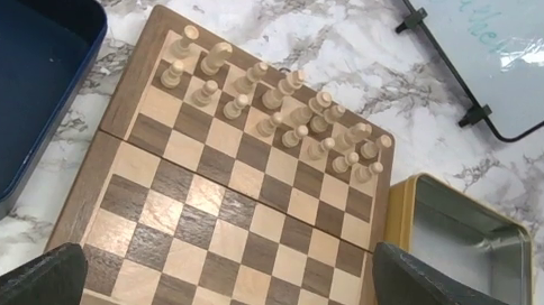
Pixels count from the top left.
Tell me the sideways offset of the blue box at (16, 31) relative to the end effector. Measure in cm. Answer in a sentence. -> My estimate is 18.3cm left.
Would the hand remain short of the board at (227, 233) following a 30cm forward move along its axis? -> Nope.
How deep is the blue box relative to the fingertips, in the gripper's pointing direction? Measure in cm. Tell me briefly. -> Still 27.6cm.
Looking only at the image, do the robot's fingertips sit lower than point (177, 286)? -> Nope.
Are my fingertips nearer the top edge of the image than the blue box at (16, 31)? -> Nope.
